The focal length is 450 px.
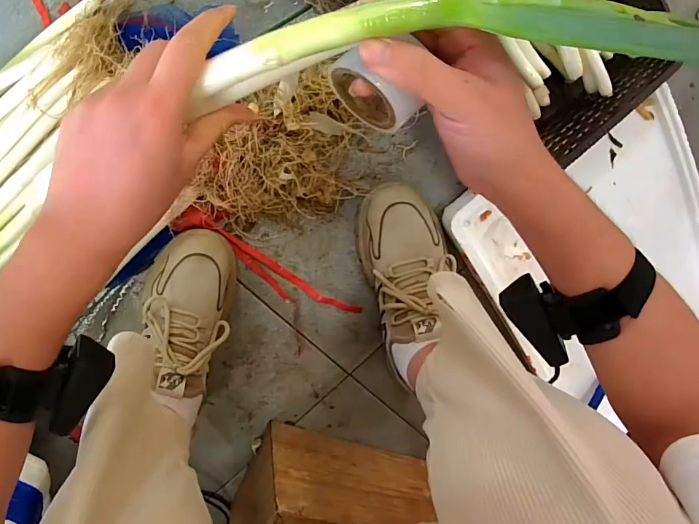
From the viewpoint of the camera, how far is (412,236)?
0.53 m

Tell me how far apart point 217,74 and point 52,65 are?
0.980 feet

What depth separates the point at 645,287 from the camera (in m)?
0.24

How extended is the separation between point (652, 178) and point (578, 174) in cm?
16.4

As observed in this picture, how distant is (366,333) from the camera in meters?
0.61

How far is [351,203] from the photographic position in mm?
564

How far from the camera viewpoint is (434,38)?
242mm

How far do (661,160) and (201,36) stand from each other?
2.327 feet

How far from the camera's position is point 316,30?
20.4cm

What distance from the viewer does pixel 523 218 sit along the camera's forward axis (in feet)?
0.86

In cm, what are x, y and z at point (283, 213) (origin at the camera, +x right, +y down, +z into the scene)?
(-7.8, -5.9, 53.1)

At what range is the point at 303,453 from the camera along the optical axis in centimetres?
57.2

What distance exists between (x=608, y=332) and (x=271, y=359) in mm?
446

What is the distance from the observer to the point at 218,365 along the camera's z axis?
591 millimetres

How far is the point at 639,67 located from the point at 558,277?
0.50m

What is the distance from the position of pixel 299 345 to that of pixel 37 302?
423mm

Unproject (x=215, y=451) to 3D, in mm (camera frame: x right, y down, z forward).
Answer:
(-204, 285, 618)

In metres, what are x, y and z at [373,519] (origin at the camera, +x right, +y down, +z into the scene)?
(0.033, 0.319, 0.494)
